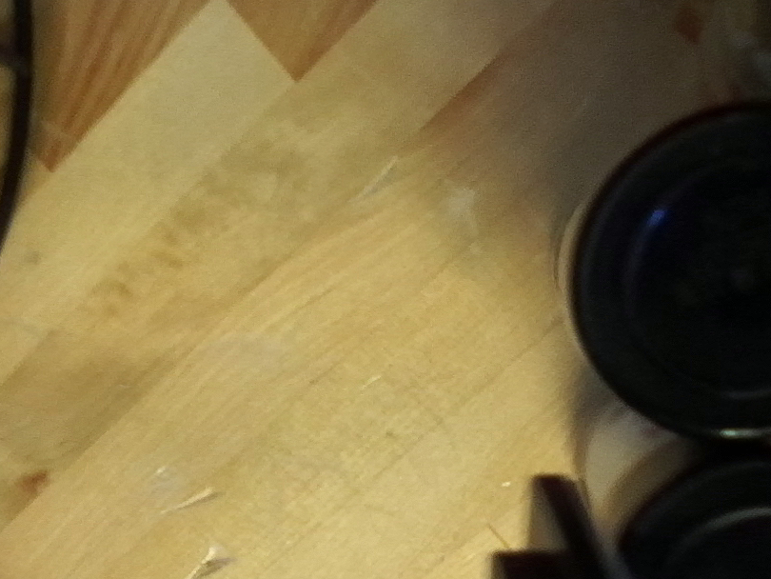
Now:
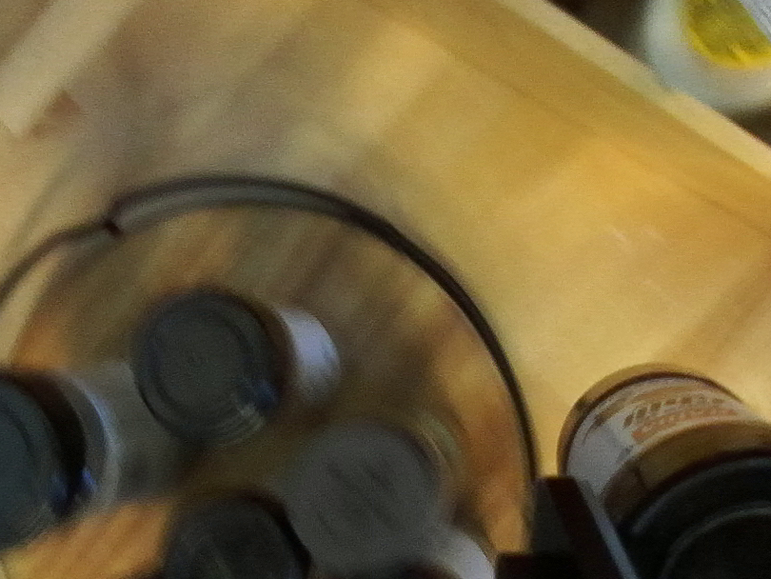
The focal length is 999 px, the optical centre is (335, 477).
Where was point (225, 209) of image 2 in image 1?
out of view
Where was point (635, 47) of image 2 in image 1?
out of view
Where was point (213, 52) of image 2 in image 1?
out of view
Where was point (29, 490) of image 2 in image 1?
out of view
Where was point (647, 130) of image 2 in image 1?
out of view
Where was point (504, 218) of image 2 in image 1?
out of view
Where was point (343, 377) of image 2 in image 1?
out of view
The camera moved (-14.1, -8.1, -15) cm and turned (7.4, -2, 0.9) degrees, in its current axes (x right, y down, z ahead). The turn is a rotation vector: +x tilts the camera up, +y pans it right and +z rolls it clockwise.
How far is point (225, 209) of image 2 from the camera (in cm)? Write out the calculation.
In image 1: out of view, so can't triangulate
Depth ≈ 39.8 cm
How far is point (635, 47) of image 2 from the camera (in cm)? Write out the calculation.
In image 1: out of view, so can't triangulate
Depth ≈ 34.6 cm
